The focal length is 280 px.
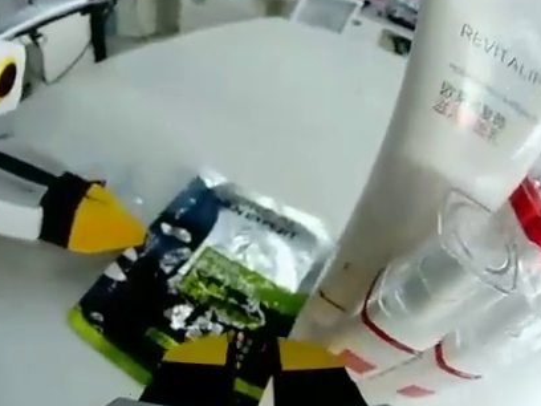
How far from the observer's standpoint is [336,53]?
61.1cm

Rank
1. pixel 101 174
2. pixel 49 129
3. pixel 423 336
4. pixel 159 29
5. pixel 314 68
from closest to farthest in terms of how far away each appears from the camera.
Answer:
pixel 423 336 → pixel 101 174 → pixel 49 129 → pixel 314 68 → pixel 159 29

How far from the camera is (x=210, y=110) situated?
0.308m

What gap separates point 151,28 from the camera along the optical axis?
8.823ft

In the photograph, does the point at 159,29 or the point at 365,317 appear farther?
the point at 159,29

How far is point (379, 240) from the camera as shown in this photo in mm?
94

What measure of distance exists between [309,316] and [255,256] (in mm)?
55

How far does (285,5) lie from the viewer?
212.8 centimetres

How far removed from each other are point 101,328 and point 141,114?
0.240 m

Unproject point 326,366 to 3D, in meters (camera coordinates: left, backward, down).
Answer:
(-0.018, -0.076, 0.051)

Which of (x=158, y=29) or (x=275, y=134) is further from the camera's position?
(x=158, y=29)

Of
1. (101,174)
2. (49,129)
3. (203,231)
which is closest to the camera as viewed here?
(203,231)

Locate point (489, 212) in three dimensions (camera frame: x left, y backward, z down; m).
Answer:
(-0.066, -0.066, 0.003)

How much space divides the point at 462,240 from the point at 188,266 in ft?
0.493

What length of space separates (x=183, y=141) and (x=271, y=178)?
0.095 metres

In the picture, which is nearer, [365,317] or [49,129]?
[365,317]

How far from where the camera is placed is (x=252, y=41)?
22.33 inches

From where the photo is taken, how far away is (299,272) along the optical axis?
7.00 inches

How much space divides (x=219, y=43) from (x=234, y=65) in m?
0.157

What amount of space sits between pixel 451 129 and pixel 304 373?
8.1 cm

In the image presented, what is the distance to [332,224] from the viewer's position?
21.4cm

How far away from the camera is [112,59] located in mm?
419

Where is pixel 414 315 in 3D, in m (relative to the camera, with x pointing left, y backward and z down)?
(-0.040, -0.066, 0.031)
